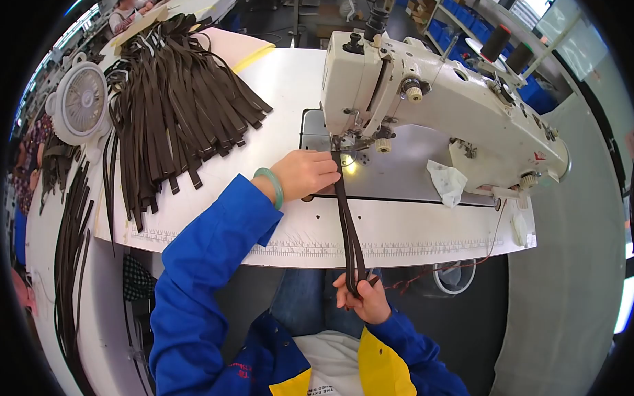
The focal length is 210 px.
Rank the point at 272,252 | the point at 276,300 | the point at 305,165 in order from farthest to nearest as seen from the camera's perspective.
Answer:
1. the point at 276,300
2. the point at 272,252
3. the point at 305,165

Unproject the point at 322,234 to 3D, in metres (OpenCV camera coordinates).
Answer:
(0.008, 0.057, 0.326)

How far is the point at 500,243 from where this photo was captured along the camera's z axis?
0.342 meters

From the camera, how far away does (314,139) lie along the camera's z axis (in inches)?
14.85

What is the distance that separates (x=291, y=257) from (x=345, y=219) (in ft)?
0.338

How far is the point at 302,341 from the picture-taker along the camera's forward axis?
359 millimetres

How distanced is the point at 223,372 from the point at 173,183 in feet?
1.050

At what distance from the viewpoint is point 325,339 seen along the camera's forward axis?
1.183 feet

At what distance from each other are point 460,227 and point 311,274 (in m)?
0.370

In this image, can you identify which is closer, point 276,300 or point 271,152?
point 271,152

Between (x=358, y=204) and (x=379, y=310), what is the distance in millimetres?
177

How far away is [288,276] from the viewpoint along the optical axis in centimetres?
50.9

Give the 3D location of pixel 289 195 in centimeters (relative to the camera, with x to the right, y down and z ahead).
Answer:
(-3.8, -0.3, 29.1)

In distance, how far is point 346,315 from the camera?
45.1 centimetres

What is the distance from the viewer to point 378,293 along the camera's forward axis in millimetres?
289

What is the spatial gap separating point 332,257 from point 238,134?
0.871 ft

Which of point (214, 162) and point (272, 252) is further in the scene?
point (214, 162)

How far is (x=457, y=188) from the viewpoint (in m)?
0.363

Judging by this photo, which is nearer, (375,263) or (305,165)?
(305,165)

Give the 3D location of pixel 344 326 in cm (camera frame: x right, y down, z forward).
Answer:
(6.4, 31.0, 43.6)

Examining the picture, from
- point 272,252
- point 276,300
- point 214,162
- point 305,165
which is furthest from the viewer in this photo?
point 276,300

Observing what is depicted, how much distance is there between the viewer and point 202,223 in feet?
0.847

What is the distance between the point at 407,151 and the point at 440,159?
0.294ft
